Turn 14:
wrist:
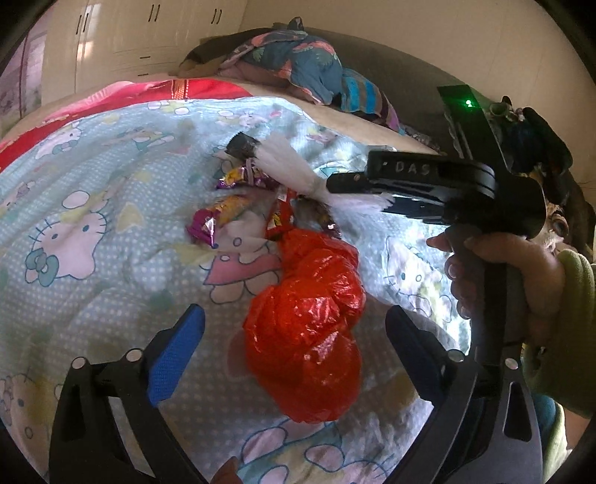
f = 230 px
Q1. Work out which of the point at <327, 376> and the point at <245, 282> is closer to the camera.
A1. point at <327, 376>

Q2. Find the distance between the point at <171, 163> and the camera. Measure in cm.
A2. 20.8

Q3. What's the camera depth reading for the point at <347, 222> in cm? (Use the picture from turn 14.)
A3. 23.1

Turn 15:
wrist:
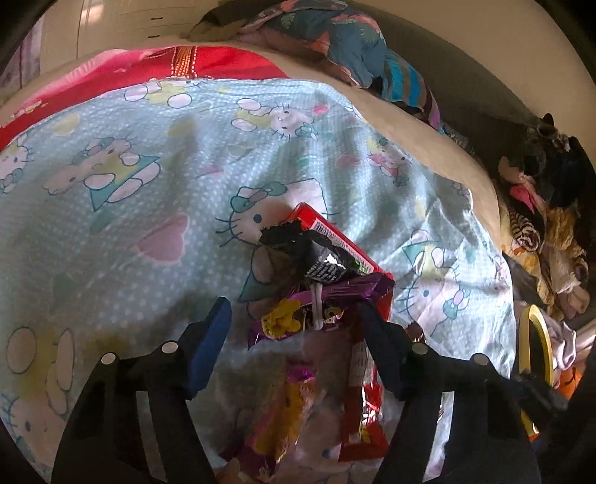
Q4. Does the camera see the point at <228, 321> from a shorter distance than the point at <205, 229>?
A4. yep

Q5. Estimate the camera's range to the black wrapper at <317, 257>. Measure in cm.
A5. 10.8

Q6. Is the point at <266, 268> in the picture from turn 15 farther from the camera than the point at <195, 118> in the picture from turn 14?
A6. nope

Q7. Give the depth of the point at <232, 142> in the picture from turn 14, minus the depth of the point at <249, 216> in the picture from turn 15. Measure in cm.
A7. 8.0

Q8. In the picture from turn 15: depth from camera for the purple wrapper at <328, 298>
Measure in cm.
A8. 11.7

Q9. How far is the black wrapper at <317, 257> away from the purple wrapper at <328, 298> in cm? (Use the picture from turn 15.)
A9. 2.5

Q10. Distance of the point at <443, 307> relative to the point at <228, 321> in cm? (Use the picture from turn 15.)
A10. 19.8

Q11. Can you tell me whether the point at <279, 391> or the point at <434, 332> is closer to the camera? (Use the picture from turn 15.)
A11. point at <279, 391>

